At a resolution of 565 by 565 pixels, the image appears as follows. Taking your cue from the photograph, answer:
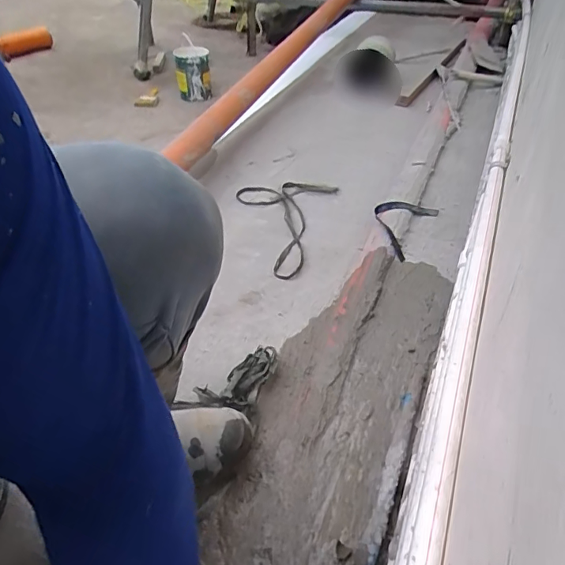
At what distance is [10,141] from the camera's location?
19.5cm

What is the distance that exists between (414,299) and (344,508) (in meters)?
0.434

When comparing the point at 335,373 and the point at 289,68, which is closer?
the point at 335,373

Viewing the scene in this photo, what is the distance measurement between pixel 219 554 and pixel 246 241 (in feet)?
2.097

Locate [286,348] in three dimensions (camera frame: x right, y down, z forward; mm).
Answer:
(7, 119, 864)

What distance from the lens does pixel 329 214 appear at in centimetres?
114.8

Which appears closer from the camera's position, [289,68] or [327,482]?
[327,482]

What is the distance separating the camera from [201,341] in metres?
0.868

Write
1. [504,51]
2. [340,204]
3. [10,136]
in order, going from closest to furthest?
[10,136]
[340,204]
[504,51]

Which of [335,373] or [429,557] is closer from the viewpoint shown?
[429,557]

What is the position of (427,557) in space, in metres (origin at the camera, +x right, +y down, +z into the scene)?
(0.113, 0.215, 0.376)

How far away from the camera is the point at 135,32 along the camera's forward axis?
200.3cm

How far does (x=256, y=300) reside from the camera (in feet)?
3.134

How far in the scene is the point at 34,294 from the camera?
0.226m

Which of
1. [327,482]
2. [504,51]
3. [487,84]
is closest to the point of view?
[327,482]

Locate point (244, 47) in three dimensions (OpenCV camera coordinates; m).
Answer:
(-0.166, -1.030, 2.073)

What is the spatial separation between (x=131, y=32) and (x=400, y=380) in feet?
6.272

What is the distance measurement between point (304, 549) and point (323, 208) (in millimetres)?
758

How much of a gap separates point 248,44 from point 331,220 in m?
1.319

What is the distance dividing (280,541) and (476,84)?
5.216 ft

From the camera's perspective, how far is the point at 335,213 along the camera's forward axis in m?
1.146

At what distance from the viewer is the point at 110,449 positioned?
28.4cm

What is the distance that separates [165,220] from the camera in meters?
0.365
